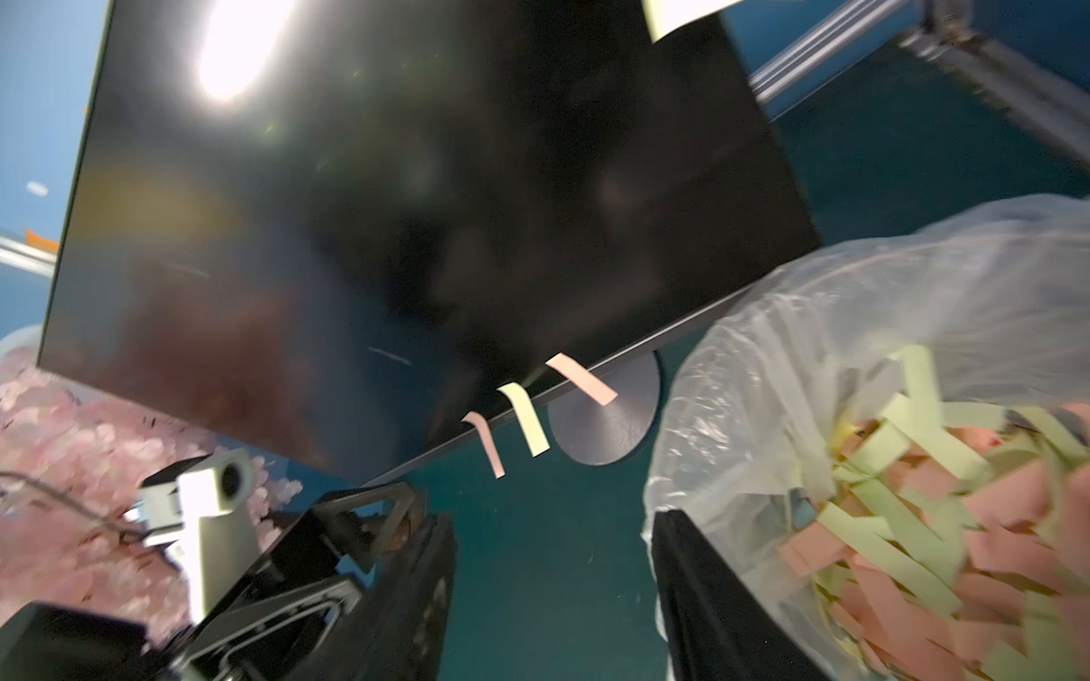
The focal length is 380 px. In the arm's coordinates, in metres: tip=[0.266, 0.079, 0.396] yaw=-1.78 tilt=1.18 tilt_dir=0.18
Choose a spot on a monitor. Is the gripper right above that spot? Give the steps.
Monitor: at (392, 200)
Going straight down, the gripper lands at: (799, 569)
Offset right in the image: about -0.107 m
Offset up in the image: about 0.176 m
Image right, in the arm's axes = (cos(yaw), sin(yaw)) = (cos(-1.78), sin(-1.78)) = (-0.208, -0.978)
Image up, in the arm's axes = (-sin(yaw), cos(yaw)) = (0.978, -0.208)
Move = offset right * image right + offset up * image up = -0.107 * (-0.208, -0.978) + 0.176 * (0.978, -0.208) = (0.194, 0.068) m
Goal = tip + move = (0.266, 0.079) + (0.194, 0.068) = (0.460, 0.147) m
Distance to move = sqrt(0.194^2 + 0.068^2) = 0.206 m
Lined up (within 0.02 m)? 0.206 >= 0.02, so no
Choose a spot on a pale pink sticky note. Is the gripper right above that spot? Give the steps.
Pale pink sticky note: at (562, 362)
Going straight down, the gripper lands at: (799, 569)
Offset right in the image: about -0.127 m
Offset up in the image: about 0.150 m
Image right, in the arm's axes = (cos(yaw), sin(yaw)) = (cos(-1.78), sin(-1.78)) = (-0.208, -0.978)
Image up, in the arm's axes = (-sin(yaw), cos(yaw)) = (0.978, -0.208)
Move = offset right * image right + offset up * image up = -0.127 * (-0.208, -0.978) + 0.150 * (0.978, -0.208) = (0.173, 0.093) m
Goal = tip + move = (0.266, 0.079) + (0.173, 0.093) = (0.439, 0.172) m
Distance to move = sqrt(0.173^2 + 0.093^2) = 0.196 m
Lined up (within 0.02 m)? 0.196 >= 0.02, so no
